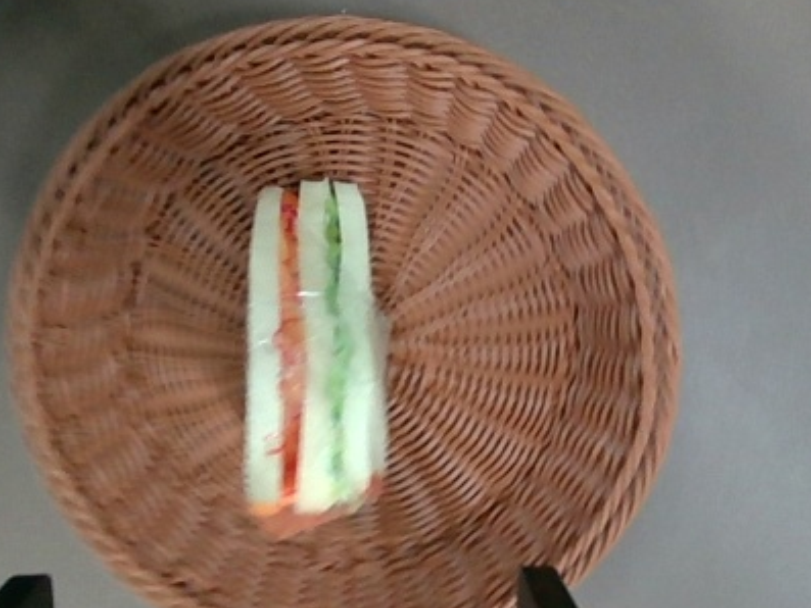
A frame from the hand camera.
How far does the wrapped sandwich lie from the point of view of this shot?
0.292 meters.

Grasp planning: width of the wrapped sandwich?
0.052 meters.

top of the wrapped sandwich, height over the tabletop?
0.131 meters.

